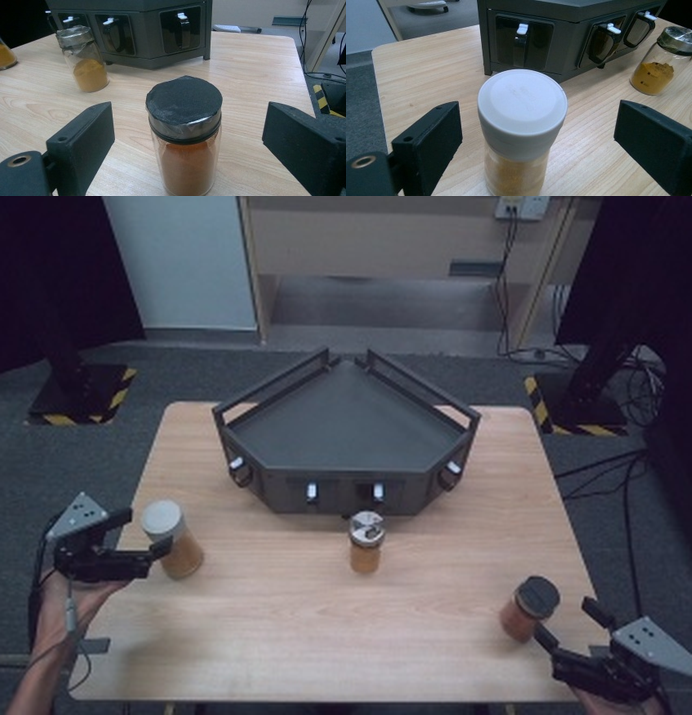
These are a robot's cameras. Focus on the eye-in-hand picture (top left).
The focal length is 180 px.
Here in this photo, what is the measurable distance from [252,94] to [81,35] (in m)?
0.287

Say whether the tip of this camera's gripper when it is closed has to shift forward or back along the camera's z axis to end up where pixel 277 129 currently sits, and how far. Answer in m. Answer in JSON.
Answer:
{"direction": "back", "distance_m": 0.026}

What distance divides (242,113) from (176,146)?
0.169 meters

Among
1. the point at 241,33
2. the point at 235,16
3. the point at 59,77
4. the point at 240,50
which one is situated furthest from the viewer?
the point at 235,16

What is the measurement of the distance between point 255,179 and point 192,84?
121 mm

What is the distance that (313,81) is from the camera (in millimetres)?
1412

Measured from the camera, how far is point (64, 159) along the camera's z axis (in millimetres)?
59

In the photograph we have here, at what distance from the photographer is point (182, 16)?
31.5 centimetres

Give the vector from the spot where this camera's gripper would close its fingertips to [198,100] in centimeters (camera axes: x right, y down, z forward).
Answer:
(0.8, -0.5, 0.5)

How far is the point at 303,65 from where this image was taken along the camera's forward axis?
5.202ft

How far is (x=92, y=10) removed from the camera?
1.145 feet

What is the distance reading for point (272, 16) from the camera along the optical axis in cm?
140.4

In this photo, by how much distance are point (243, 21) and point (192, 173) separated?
65.73 inches

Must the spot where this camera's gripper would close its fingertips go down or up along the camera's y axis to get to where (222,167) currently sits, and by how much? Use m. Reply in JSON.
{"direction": "down", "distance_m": 0.067}

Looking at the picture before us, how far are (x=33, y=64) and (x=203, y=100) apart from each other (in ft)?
1.643

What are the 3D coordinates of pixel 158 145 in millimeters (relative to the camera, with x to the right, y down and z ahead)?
(-10, 33, 126)

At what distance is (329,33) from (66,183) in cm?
180.5

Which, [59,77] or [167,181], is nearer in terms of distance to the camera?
[167,181]

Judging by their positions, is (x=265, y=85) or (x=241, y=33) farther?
(x=241, y=33)

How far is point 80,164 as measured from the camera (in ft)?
0.209

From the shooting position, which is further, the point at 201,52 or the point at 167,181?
the point at 201,52

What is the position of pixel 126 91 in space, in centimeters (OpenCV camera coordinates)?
(-8.2, -1.3, 31.4)

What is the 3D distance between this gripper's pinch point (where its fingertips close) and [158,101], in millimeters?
21

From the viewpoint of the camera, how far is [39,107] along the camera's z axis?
0.951 ft

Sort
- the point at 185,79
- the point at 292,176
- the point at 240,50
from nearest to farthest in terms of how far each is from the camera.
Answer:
the point at 185,79 → the point at 292,176 → the point at 240,50

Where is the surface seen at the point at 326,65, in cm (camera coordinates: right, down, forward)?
(143.5, -30.4, 165.0)

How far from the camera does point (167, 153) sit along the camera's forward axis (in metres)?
0.124
